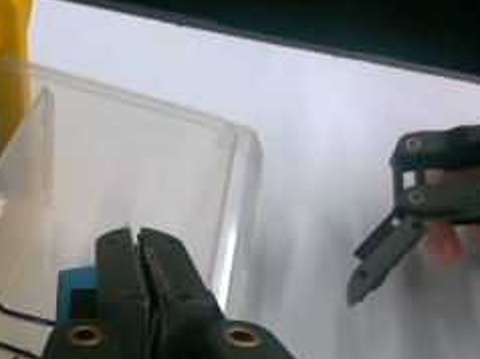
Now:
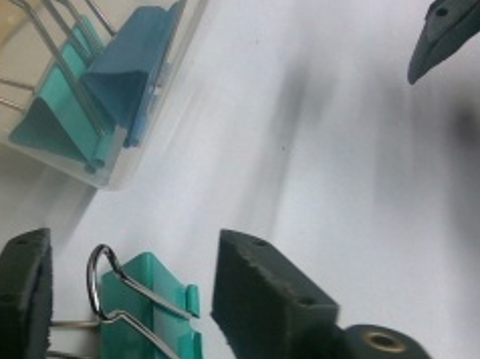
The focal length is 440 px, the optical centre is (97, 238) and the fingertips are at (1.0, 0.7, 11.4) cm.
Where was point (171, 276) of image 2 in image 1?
out of view
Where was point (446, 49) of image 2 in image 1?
[376, 275]
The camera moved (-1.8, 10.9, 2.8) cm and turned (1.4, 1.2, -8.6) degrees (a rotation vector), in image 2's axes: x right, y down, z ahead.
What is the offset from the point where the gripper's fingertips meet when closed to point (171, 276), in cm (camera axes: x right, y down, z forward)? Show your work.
In image 1: out of view, so can't triangulate
Depth ≈ 13.1 cm
Right of the camera = (x - centre x) × depth / focal length = (171 - 97) × 13.1 / 440 = 2.2 cm
Down from the camera = (y - centre y) × depth / focal length = (276 - 238) × 13.1 / 440 = 1.1 cm
Offset = (right, down, depth) - fingertips = (2.2, 1.1, 13.1) - (1.0, 0.7, 11.4) = (1.2, 0.4, 1.7) cm
Would closing now pinch that exact spot? no
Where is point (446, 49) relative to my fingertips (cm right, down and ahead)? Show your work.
In image 1: (376, 275)
Lens distortion: small
With the camera's turn undone = (376, 275) rotated by (-1.4, -1.2, 8.6) degrees = (355, 326)
Shift in y = 326 - 49 = 277 px
Pixels from centre = 326 - 238 = 88 px
Depth = (focal length × move down - pixels from centre × move ahead) / shift = (440 × 10.9 - 88 × 2.8) / 277 = (4796 - 246.4) / 277 = 4549.6 / 277 = 16.4 cm
Right of the camera ≈ 13.2 cm
Down from the camera ≈ -7.1 cm
Offset = (right, down, depth) - fingertips = (13.2, -7.1, 16.4) - (1.0, 0.7, 11.4) = (12.2, -7.8, 5.0) cm
Would closing now pinch that exact spot? no
